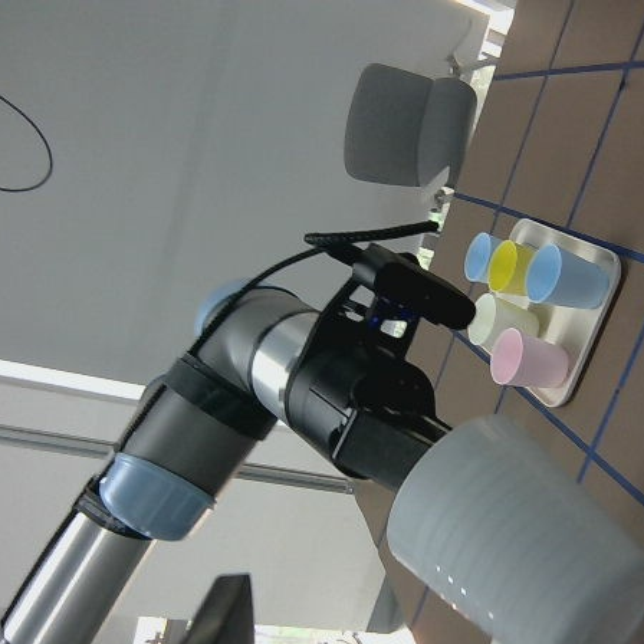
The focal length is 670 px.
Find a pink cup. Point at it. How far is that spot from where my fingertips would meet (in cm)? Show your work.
Where the fingertips would meet: at (453, 585), depth ≈ 16.0 cm
Pink cup: at (523, 360), depth ≈ 85.3 cm
Forward = object depth - fingertip depth = 85.3 - 16.0 = 69.3 cm
Right of the fingertips ≈ 14.1 cm
Down from the fingertips ≈ -3.9 cm
Distance = sqrt(forward^2 + right^2 + down^2) = sqrt(69.3^2 + 14.1^2 + (-3.9)^2) = 70.8 cm
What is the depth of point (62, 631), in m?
0.47
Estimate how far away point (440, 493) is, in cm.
26.9
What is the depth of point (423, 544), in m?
0.27
